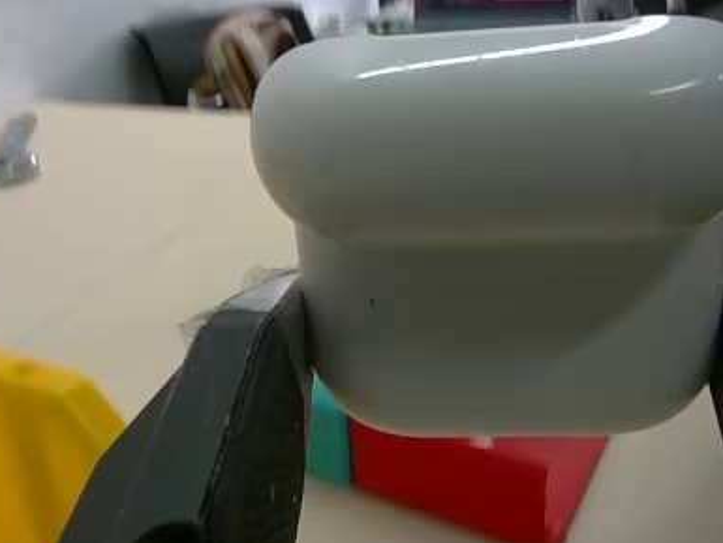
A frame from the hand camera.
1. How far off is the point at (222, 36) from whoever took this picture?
about 111.8 cm
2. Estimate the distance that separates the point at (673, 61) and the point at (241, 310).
about 5.3 cm
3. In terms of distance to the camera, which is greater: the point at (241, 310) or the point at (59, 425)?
the point at (59, 425)
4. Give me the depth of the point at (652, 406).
about 8.7 cm
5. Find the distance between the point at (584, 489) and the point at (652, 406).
about 19.5 cm
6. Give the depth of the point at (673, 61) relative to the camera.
about 6.9 cm
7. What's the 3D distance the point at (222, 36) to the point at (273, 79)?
about 110.7 cm
